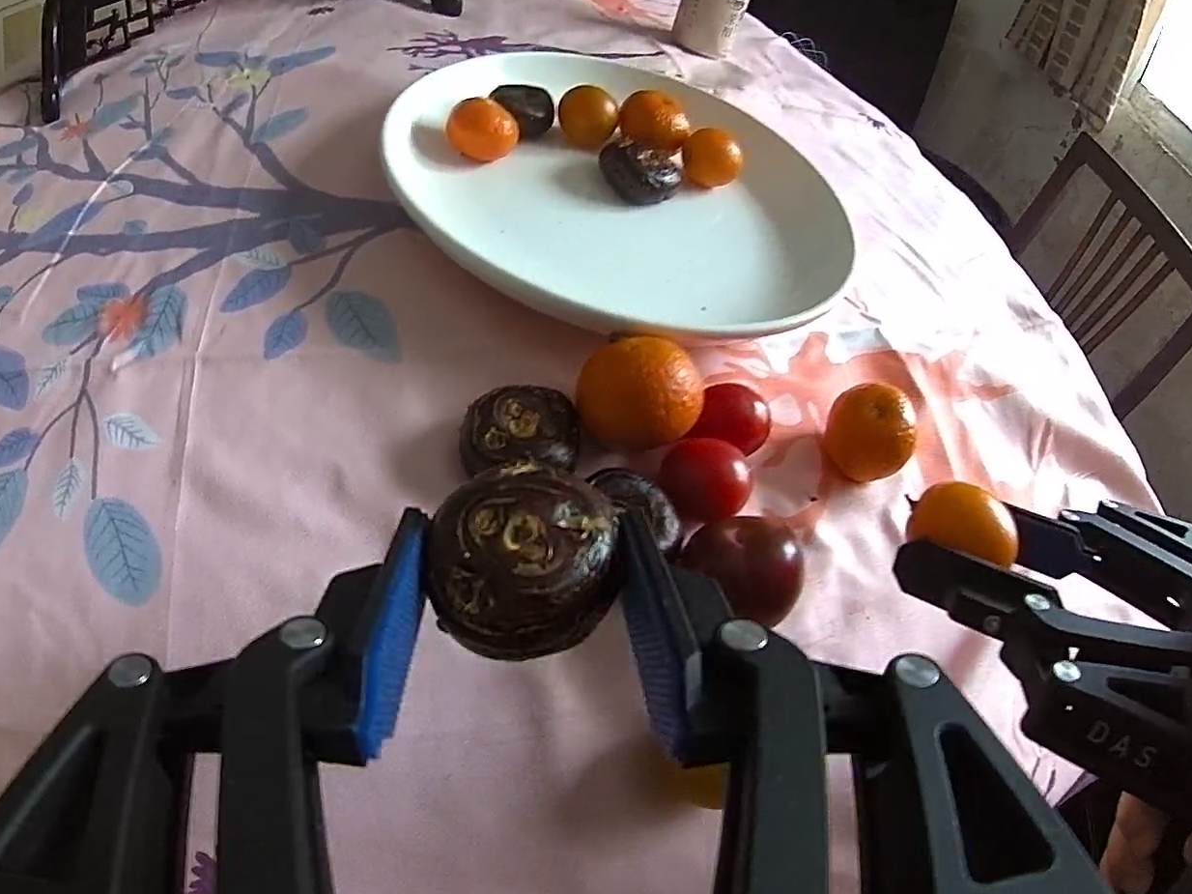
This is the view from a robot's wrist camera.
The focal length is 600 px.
Using the large orange at x=641, y=388 as the anchor, which vertical direction in the image is the dark brown round fruit at x=518, y=549? Select up or down.
[1] down
[2] up
[1]

Is the large orange at x=641, y=388 broader than 2.1 cm?
[1] Yes
[2] No
[1]

With respect to the white plate at x=753, y=256, where is the large orange at x=641, y=388 in depth from the camera: farther or closer?
[1] farther
[2] closer
[2]

If the robot picked up the dark brown round fruit at x=518, y=549, which horizontal direction would it need to carry it to reach the white plate at x=753, y=256?
[1] left
[2] right
[2]

Select farther or closer: relative to the camera, which way must the dark brown round fruit at x=518, y=549 move to reach the large orange at x=641, y=388?
[1] closer
[2] farther
[2]

Please state whether the white plate at x=753, y=256 is down or up from the dark brown round fruit at x=518, y=549 in the image frame.
[1] down
[2] up
[2]

